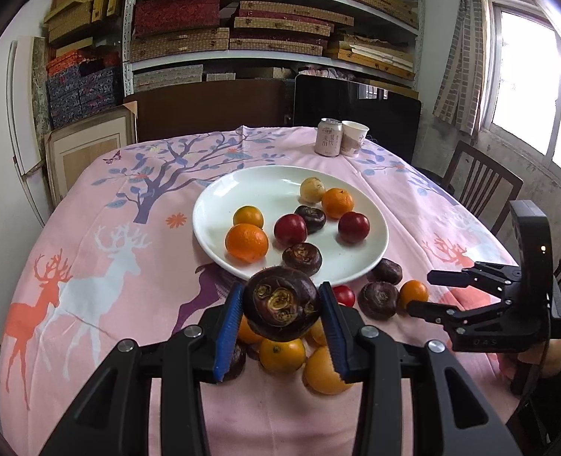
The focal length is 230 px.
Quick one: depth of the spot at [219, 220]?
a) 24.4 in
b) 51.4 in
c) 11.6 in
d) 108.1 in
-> c) 11.6 in
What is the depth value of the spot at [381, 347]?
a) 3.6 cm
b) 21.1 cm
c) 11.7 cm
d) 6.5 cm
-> d) 6.5 cm
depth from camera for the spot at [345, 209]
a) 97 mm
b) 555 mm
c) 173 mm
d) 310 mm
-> d) 310 mm
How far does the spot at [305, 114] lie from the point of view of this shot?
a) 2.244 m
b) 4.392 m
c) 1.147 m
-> c) 1.147 m
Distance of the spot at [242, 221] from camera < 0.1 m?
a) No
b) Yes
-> a) No
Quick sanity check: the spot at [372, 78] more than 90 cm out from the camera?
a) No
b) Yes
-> b) Yes
